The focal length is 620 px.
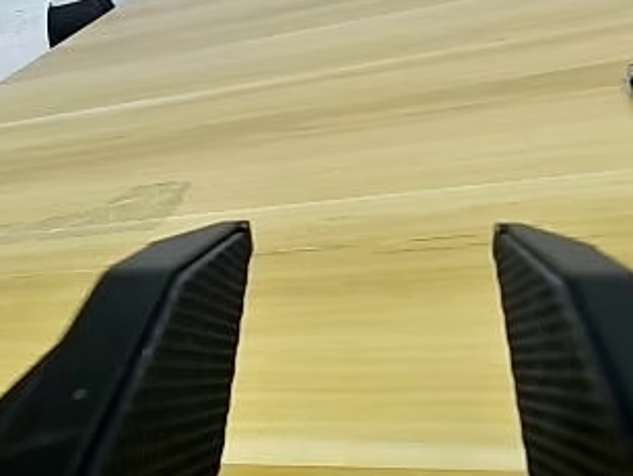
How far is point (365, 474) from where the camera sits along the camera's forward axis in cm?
21.3

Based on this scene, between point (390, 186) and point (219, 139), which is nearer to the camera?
point (390, 186)

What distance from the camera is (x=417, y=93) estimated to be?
1.384ft

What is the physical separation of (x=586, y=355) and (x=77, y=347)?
52 mm

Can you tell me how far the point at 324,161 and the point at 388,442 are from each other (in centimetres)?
20.0

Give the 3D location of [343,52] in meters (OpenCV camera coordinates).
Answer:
(0.023, -0.159, 0.519)

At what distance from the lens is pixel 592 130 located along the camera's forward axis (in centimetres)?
32.8

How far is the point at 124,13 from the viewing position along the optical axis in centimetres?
82.3

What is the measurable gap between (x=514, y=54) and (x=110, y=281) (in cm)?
41.3

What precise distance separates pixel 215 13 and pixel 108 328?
705mm

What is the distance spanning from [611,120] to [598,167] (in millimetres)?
49

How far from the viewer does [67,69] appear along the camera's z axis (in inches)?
27.06

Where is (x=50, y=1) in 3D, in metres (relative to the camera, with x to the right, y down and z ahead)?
(-0.446, -0.400, 1.042)

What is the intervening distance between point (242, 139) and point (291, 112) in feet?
0.141

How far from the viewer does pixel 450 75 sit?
1.406 feet

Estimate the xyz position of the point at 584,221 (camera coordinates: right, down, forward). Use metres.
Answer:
(0.121, -0.007, 0.275)

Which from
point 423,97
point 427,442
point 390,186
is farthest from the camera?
point 423,97

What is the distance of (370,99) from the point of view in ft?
1.416

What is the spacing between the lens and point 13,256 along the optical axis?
0.390 metres

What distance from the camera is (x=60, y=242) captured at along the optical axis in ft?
1.267

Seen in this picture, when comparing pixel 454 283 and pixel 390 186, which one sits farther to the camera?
pixel 390 186

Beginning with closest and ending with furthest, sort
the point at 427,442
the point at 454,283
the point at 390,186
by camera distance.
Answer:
the point at 427,442
the point at 454,283
the point at 390,186

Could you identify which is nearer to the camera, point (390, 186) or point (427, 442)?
point (427, 442)
